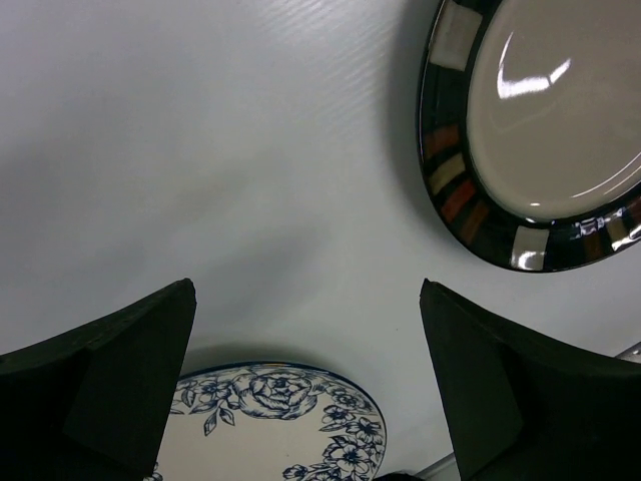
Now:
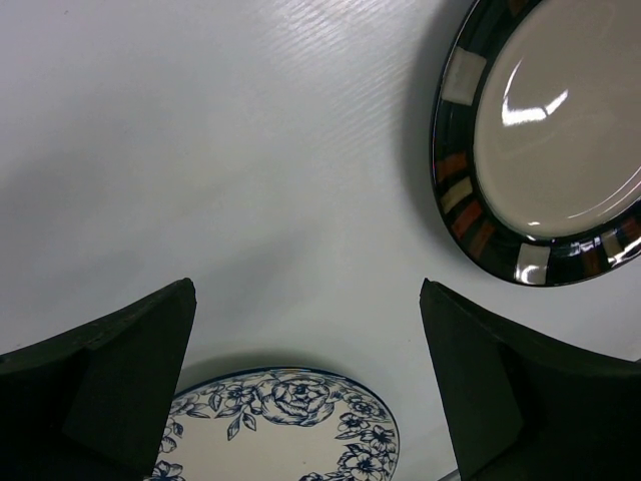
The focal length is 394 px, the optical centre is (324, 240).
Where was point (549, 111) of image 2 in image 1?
[552, 79]
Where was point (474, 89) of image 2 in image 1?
[467, 52]
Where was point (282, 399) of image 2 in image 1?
[261, 393]
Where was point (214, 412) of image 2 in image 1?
[188, 408]
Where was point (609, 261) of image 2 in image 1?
[612, 244]
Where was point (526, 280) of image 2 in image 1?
[522, 265]
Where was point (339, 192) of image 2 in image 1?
[315, 171]
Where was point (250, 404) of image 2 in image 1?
[227, 399]
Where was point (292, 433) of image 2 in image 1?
[274, 426]
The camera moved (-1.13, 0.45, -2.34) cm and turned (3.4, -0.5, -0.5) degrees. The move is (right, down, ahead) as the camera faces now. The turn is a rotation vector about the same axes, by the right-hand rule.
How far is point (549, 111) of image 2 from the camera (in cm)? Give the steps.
Match in image 1: (552, 79)
Lens distortion: small
With the camera's turn undone = (552, 79) rotated by (-3.4, 0.5, 0.5) degrees = (553, 107)
Disparity in x = 553 - 549 = 4 px, too small to triangulate
Estimated depth ~ 23.4 cm
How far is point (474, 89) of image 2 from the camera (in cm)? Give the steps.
Match in image 1: (467, 52)
Lens distortion: small
With the camera's turn undone = (467, 52) rotated by (-3.4, 0.5, 0.5) degrees = (469, 81)
Disparity in y = 81 - 89 = -8 px, too small to triangulate
Estimated depth ~ 21.2 cm
